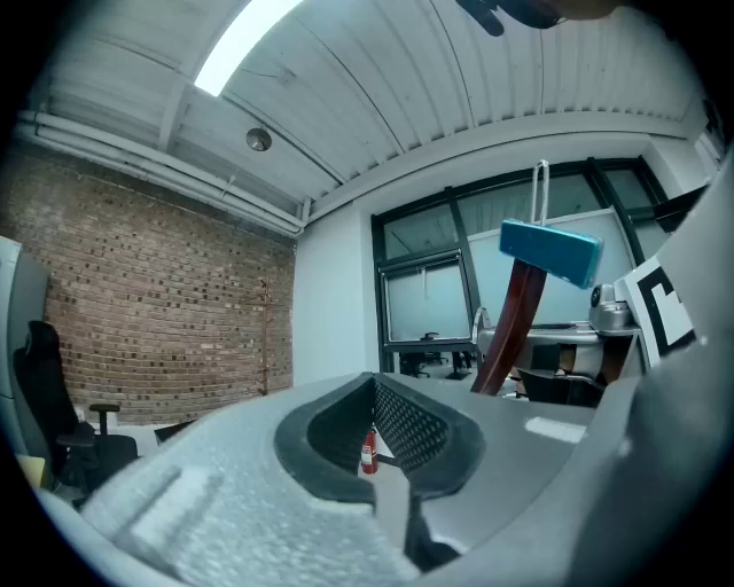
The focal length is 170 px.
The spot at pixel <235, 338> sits 1.452m from the camera.
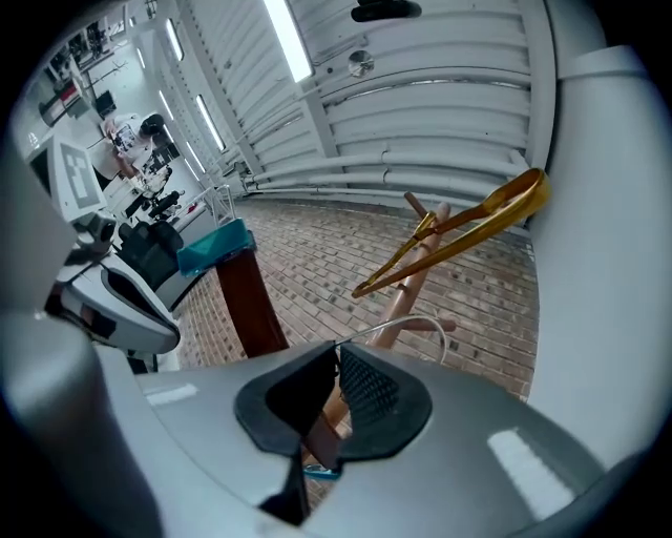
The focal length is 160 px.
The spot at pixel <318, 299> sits 0.879m from the camera.
